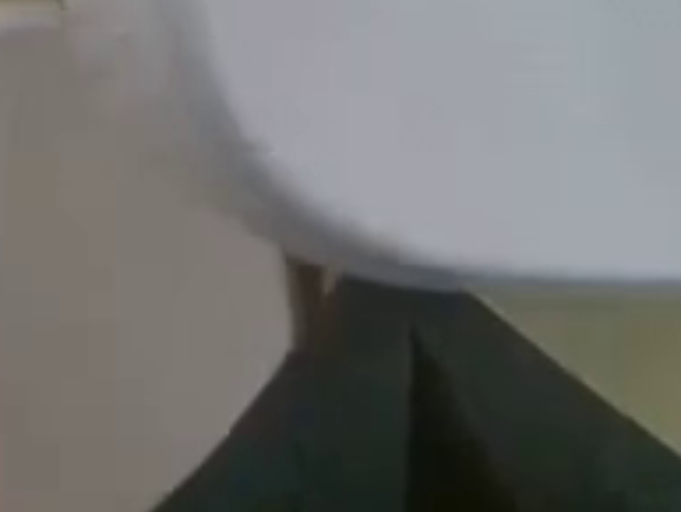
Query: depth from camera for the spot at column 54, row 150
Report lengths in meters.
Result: 0.144 metres.
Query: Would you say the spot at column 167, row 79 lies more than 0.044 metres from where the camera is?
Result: Yes.
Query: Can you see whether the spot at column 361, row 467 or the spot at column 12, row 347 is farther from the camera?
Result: The spot at column 12, row 347.
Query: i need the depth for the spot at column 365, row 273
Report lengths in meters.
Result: 0.099 metres.
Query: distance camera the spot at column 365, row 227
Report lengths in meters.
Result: 0.092 metres.
